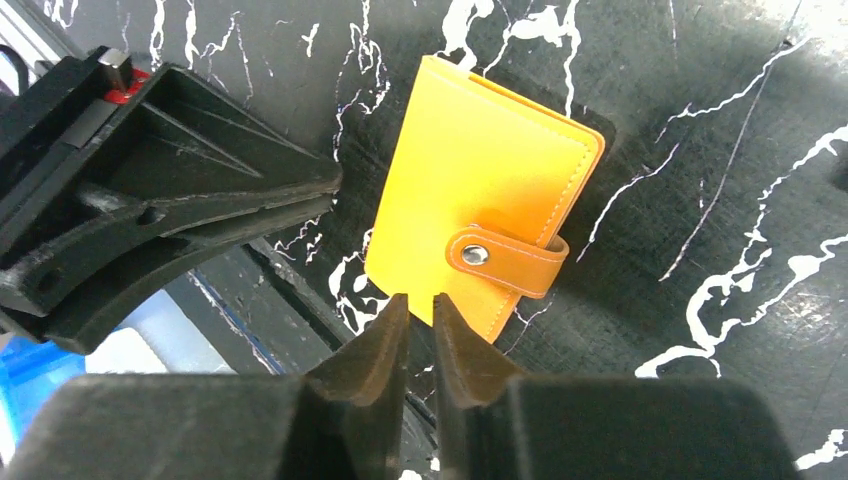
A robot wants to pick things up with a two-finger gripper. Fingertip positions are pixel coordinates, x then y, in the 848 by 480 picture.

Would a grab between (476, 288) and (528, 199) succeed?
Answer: Yes

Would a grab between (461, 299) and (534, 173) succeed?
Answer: Yes

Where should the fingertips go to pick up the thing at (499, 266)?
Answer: [[487, 293], [535, 208]]

